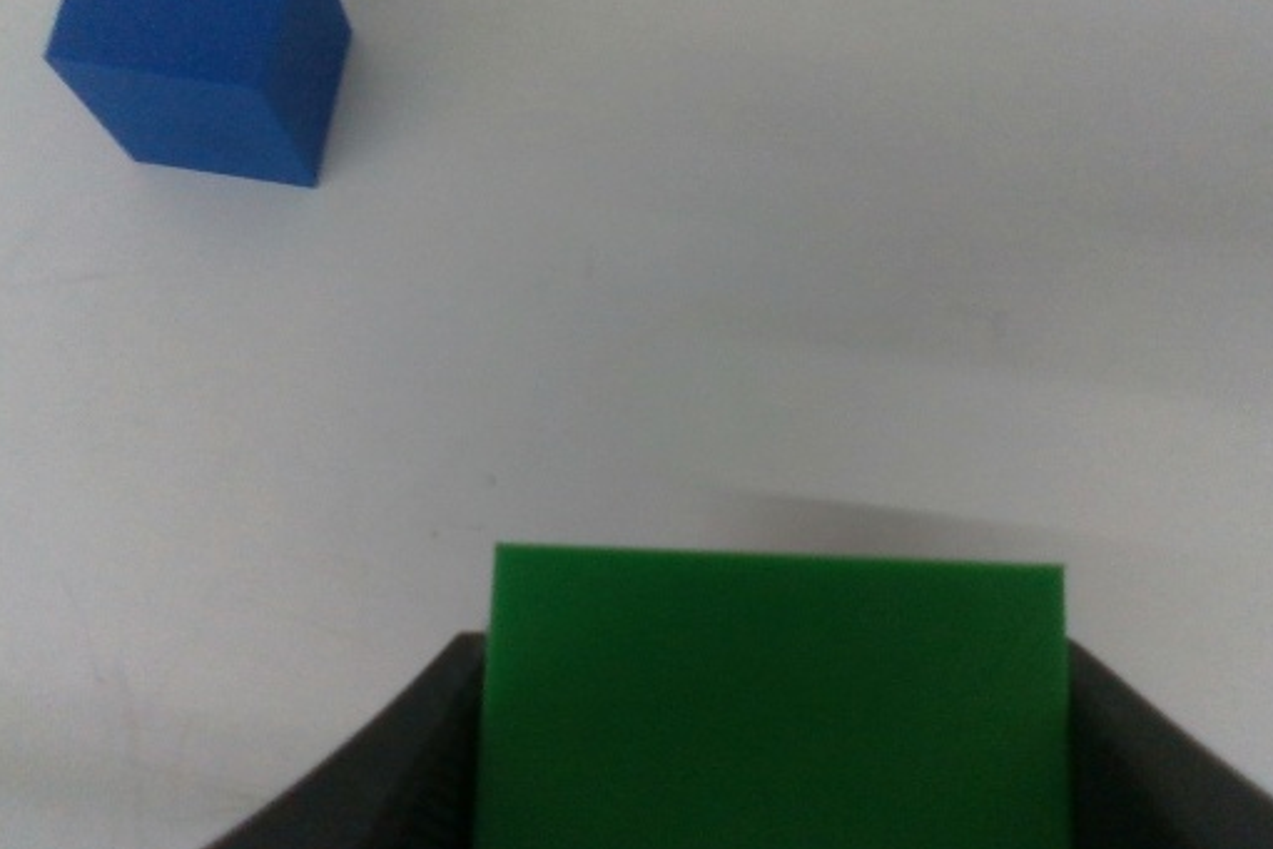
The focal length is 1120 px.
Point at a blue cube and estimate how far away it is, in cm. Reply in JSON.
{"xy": [198, 53], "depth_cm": 26.4}
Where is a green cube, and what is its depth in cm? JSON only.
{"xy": [761, 708], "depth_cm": 9.4}
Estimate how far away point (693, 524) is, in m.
0.291
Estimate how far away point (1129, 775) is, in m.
0.089
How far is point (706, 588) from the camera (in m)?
0.097
